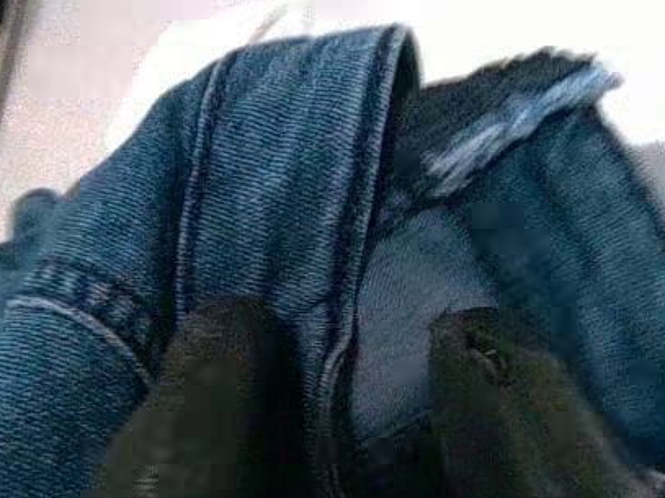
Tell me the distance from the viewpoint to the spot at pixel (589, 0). 15.0cm
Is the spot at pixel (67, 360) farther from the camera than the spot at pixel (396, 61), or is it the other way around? the spot at pixel (396, 61)
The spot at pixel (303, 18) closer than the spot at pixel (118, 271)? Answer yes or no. no
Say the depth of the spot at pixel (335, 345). 10.4cm
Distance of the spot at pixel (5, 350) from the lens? 9.7cm
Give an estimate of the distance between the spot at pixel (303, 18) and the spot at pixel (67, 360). 17.5cm
